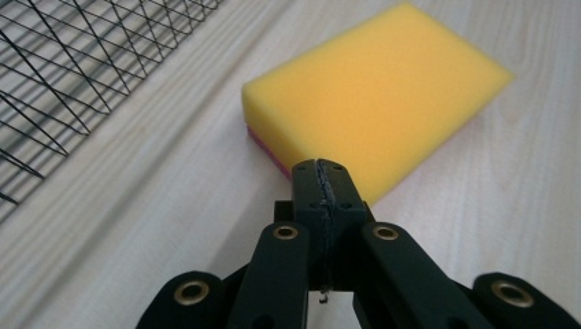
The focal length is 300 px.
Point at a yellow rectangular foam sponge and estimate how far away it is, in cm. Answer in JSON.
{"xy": [359, 106], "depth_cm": 11.3}
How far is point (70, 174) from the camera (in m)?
0.131
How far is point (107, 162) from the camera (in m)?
0.135
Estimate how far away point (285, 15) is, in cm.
19.1
